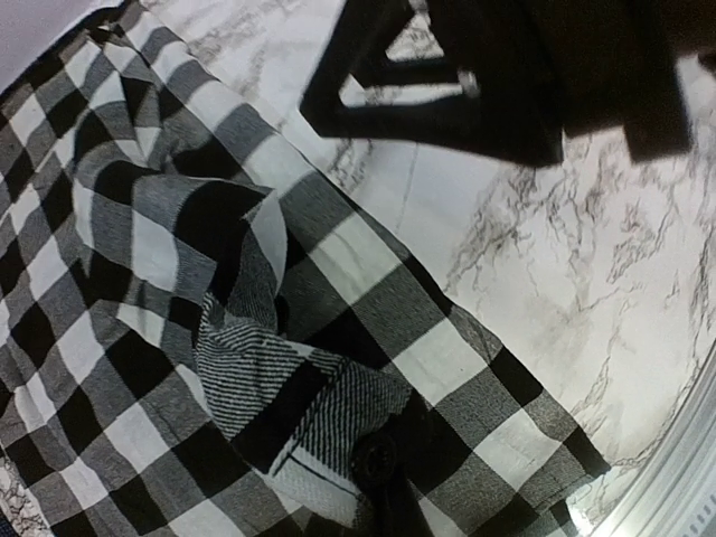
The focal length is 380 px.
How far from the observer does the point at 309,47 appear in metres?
0.254

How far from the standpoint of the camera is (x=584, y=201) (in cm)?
23.0

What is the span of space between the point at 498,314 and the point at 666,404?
0.517 feet

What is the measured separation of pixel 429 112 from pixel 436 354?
144 millimetres

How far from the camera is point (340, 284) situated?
0.705ft

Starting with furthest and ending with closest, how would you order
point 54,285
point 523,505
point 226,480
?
1. point 54,285
2. point 226,480
3. point 523,505

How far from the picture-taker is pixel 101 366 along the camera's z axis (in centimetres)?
21.0

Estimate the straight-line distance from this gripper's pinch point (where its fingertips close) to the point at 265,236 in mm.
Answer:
95

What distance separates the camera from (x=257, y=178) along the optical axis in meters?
0.220

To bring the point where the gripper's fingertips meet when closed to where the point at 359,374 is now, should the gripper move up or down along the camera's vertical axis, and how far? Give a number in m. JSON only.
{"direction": "up", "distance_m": 0.032}

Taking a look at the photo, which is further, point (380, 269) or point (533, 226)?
point (533, 226)

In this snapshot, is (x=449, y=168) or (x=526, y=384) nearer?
(x=526, y=384)

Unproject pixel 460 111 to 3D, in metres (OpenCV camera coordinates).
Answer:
(0.023, -0.040, 0.085)

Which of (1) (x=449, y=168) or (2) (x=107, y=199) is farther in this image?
(1) (x=449, y=168)

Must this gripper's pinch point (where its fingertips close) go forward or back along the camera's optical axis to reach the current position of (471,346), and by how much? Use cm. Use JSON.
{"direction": "forward", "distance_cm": 11.2}

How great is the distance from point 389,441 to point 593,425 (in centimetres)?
20.5

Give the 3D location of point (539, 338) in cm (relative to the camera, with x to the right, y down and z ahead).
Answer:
(10.9, 3.9, 21.6)

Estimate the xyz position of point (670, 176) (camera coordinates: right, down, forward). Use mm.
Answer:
(252, -82, 233)

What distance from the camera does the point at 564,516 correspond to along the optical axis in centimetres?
16.6

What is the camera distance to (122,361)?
0.211 meters

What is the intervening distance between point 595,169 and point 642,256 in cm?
7.3

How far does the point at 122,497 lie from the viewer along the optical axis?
0.644 ft

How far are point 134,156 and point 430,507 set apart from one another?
28.8cm

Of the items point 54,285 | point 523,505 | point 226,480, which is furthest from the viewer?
point 54,285

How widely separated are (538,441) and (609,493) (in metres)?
0.087

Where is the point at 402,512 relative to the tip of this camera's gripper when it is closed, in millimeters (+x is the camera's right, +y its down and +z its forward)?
(6, -6, -28)

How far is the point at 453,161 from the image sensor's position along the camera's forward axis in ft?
0.773
